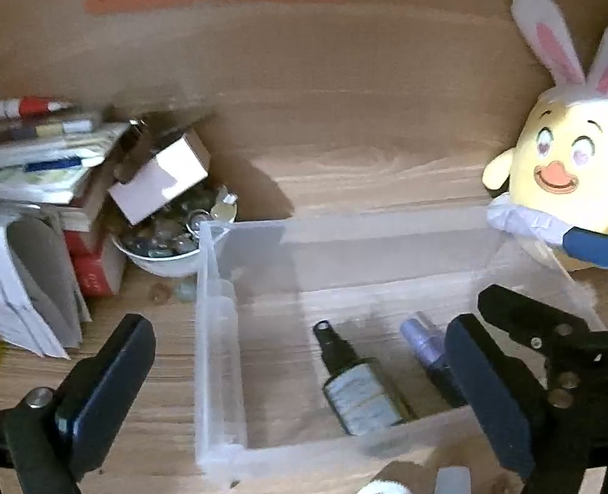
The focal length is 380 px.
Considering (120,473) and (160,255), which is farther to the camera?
(160,255)

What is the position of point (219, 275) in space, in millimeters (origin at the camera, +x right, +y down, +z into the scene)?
(-63, 22, 280)

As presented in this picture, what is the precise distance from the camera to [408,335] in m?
0.264

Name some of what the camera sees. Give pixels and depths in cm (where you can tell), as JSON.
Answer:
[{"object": "clear plastic bin", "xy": [219, 346]}, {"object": "purple-capped dark bottle", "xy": [425, 346], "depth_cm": 25.2}, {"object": "green spray bottle", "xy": [360, 387], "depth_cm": 21.1}]

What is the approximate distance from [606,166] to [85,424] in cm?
37.3

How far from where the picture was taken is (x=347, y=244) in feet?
0.937

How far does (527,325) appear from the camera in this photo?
5.18 inches

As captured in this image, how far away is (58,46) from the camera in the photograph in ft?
0.765

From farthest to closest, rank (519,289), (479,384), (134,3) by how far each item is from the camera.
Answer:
(519,289), (134,3), (479,384)

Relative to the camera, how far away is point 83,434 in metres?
0.066

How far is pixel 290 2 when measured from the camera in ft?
0.831

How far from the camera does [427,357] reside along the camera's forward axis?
0.246 m

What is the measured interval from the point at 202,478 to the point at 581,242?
0.268 m

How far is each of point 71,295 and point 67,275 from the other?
17 millimetres

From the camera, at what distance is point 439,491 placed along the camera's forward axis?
188 mm

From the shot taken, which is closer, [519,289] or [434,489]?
[434,489]

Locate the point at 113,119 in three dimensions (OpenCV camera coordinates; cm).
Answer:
(-16.6, -10.8, 28.9)

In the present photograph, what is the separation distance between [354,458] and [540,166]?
11.52 inches
